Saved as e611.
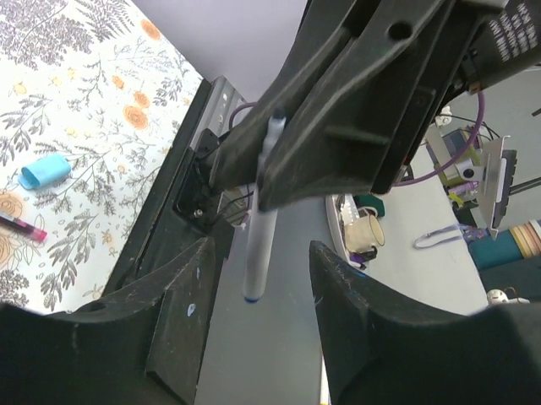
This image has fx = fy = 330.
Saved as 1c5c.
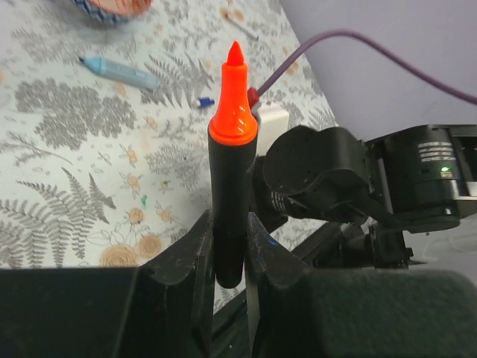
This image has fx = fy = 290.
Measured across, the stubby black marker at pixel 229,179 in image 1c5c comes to 0.014 meters.
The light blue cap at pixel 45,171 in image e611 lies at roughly 0.315 meters from the camera.
